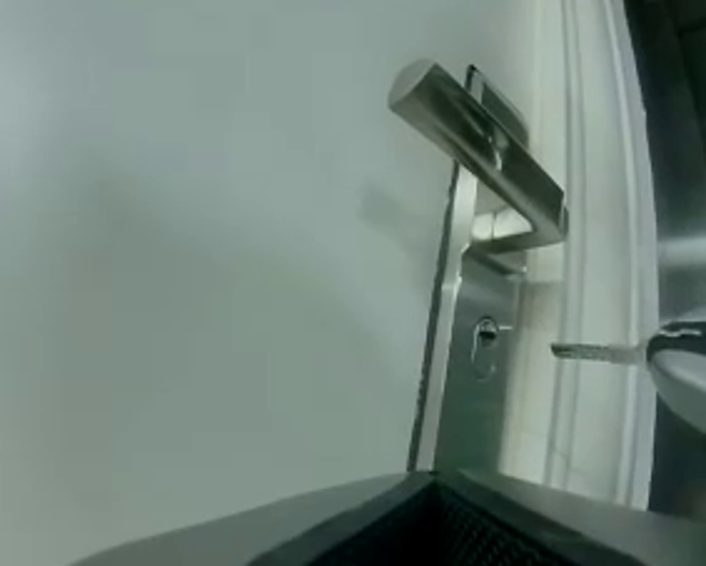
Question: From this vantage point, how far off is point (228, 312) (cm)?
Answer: about 15.0 centimeters

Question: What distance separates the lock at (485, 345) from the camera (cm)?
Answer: about 21.3 centimeters

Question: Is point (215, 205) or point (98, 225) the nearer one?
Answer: point (98, 225)

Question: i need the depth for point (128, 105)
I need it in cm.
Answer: about 13.5 centimeters

